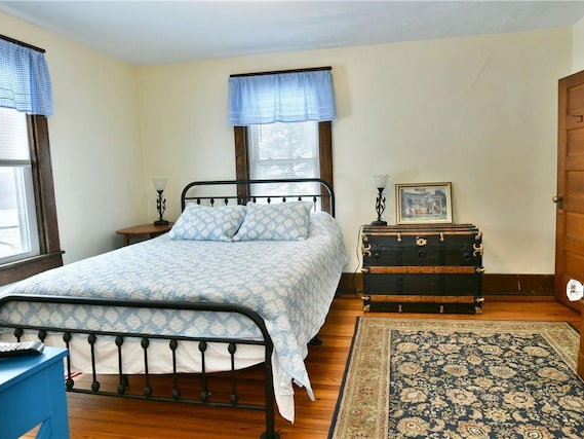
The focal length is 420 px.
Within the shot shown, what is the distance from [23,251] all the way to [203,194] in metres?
1.72

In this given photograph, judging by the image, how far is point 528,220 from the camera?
377cm

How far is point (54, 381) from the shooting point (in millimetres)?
1209

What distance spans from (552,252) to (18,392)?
4.05 meters

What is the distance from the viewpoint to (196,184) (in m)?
4.35

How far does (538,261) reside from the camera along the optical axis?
380 cm

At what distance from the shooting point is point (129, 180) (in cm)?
433

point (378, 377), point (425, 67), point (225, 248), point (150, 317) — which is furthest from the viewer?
point (425, 67)

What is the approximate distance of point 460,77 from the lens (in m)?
3.77

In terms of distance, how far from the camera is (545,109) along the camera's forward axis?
3.65 metres

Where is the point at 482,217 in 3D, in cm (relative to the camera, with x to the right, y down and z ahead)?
(176, -2, 386)

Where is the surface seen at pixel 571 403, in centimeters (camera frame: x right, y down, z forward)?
(141, 93, 210)

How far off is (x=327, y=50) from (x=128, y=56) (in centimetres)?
189

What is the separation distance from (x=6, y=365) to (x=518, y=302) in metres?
3.86

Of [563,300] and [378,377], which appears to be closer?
[378,377]

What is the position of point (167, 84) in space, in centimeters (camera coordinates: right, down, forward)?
(-127, -138, 440)

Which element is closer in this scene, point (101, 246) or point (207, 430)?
point (207, 430)

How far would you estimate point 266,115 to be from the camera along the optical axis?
407 cm

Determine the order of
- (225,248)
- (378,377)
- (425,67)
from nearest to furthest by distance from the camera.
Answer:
(378,377)
(225,248)
(425,67)

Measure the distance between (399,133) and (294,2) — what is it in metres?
1.58

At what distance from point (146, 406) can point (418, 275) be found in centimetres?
228

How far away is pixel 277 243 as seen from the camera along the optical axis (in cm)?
325

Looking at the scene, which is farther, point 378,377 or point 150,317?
point 378,377
